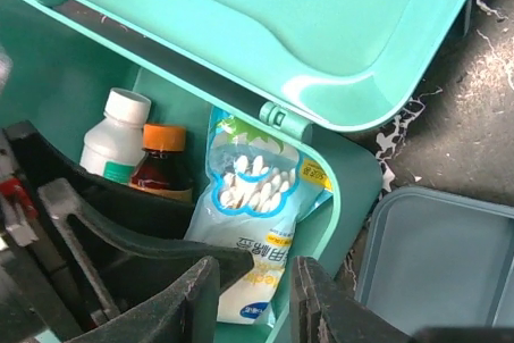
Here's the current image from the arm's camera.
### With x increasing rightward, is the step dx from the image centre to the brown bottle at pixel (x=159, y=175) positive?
No.

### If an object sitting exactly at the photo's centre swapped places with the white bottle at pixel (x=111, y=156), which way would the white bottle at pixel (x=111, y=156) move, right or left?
Right.

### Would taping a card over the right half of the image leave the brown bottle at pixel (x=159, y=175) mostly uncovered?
Yes.

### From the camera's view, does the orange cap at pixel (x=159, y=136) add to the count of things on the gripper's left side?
Yes.

